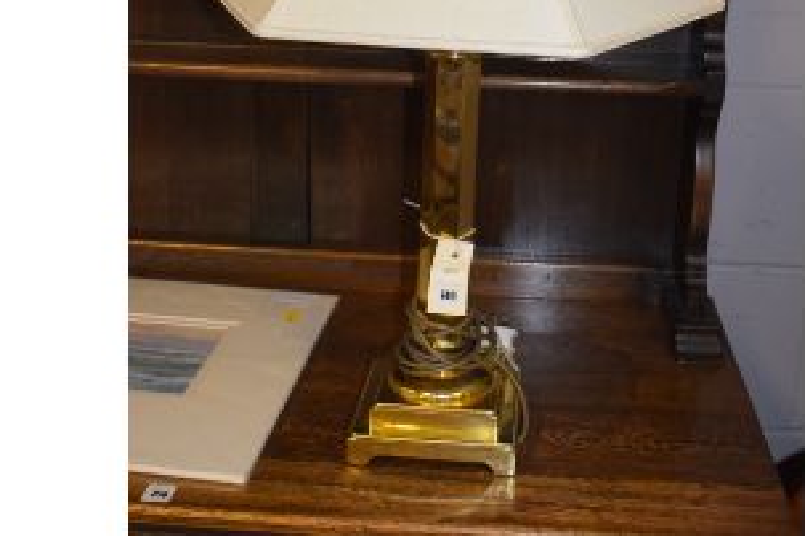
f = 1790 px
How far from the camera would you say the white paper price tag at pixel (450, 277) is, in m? 1.570 m
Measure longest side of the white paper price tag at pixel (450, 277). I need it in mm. 66 mm
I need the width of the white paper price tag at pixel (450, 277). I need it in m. 0.033 m
